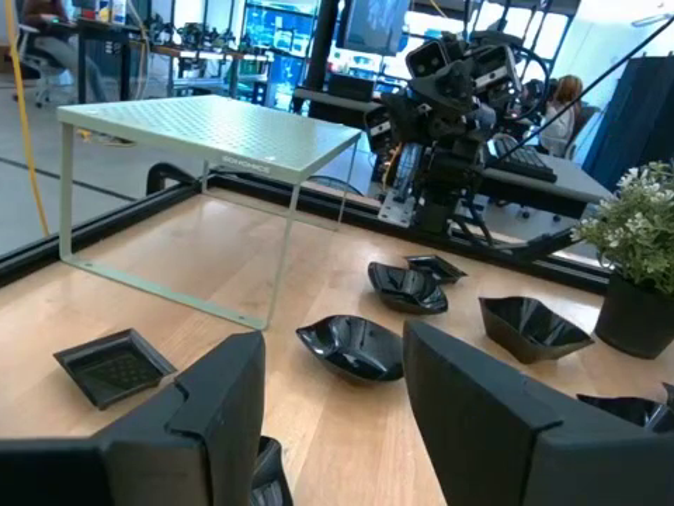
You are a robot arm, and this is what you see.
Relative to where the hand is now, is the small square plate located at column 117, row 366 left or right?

That's left.

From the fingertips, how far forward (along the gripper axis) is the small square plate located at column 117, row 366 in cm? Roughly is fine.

18 centimetres.

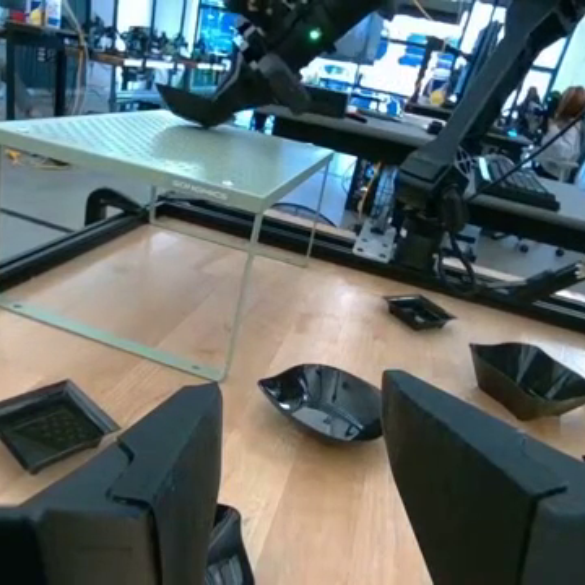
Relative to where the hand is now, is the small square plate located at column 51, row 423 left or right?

That's left.

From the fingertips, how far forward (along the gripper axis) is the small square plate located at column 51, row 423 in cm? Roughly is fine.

18 centimetres.

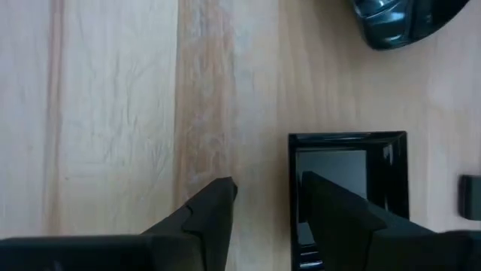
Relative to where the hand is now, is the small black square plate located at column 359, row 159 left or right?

That's right.

